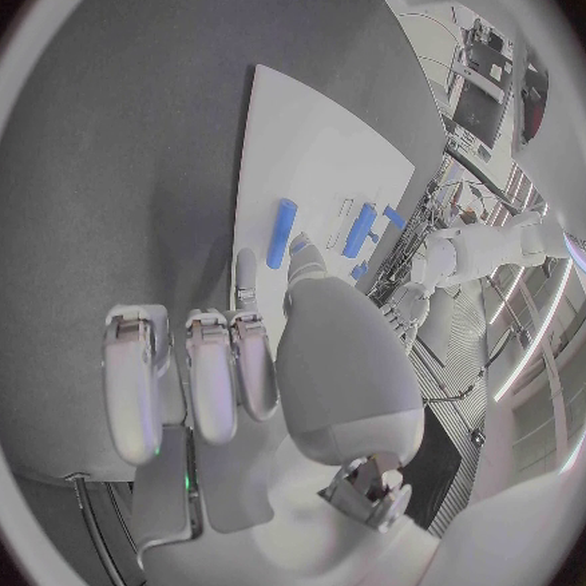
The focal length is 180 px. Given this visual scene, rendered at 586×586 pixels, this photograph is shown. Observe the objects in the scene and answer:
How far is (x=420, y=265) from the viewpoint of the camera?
1.172 ft

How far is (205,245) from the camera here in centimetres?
12.0

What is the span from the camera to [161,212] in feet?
0.28

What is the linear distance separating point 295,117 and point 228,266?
0.11 meters

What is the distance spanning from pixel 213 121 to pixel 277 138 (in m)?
0.04

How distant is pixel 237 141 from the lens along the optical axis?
9.2 centimetres

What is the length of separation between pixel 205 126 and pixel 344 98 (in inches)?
4.53

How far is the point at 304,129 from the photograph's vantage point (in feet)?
0.36

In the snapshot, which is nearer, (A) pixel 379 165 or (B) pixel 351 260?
(A) pixel 379 165

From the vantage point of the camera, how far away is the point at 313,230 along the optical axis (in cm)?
19.2

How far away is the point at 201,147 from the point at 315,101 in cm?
8.3

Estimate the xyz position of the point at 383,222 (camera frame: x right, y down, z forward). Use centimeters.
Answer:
(18.9, -11.7, 34.0)

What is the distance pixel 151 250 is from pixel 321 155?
142 mm

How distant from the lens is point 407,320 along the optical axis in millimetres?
382

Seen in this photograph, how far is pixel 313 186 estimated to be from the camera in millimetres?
152

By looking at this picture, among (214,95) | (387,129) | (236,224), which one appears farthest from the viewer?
(387,129)

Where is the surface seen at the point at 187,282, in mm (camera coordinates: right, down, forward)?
(-82, -6, 127)

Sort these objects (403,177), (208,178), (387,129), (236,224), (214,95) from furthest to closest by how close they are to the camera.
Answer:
(403,177), (387,129), (236,224), (208,178), (214,95)

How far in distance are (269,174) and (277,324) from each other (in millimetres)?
183

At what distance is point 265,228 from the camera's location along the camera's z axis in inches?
5.72

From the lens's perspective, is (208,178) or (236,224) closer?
(208,178)

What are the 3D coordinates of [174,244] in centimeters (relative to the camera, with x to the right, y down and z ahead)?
(-7.8, -2.6, 10.2)

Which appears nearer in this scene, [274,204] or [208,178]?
[208,178]
